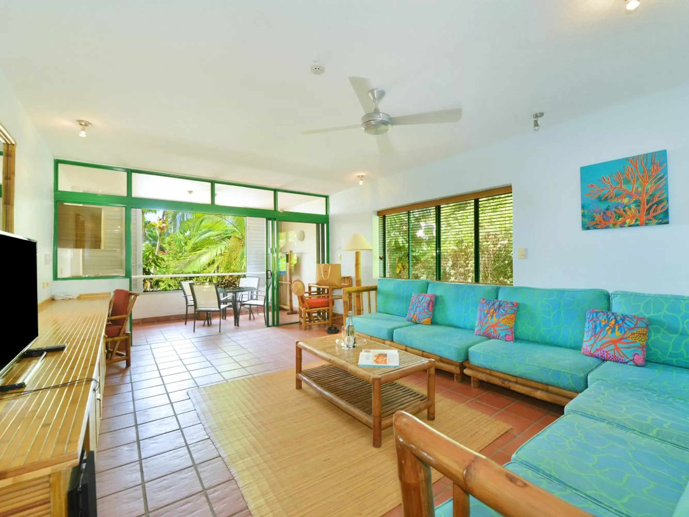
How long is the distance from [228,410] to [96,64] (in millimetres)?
2726

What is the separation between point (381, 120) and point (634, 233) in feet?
8.06

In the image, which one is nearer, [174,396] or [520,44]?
[520,44]

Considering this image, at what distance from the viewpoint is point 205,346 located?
456 centimetres

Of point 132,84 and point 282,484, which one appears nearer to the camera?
point 282,484

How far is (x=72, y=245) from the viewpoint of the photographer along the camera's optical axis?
4.41 meters

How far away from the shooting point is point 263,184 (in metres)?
5.78

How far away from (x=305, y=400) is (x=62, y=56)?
121 inches

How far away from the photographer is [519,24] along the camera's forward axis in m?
1.83

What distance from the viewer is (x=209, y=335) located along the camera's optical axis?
5186 millimetres

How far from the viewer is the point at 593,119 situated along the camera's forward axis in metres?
2.96

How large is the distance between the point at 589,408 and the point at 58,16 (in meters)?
3.65

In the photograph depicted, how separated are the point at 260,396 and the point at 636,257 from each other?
3.56 metres

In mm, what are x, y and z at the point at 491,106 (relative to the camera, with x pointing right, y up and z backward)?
(1329, 1373, -2827)

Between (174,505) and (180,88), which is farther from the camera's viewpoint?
(180,88)

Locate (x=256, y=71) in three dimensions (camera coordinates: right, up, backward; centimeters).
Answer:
(-63, 136, -234)

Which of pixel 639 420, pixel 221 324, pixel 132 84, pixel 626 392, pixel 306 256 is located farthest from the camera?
pixel 306 256

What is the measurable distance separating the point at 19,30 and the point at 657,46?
397 cm

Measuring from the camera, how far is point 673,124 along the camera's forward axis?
2.52 metres

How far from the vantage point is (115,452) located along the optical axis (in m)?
2.10

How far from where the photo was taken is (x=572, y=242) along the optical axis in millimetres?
3127

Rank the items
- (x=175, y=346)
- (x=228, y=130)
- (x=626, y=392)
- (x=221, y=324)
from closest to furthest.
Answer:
(x=626, y=392) < (x=228, y=130) < (x=175, y=346) < (x=221, y=324)

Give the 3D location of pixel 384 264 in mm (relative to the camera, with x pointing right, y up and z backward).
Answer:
(706, -97, -5527)
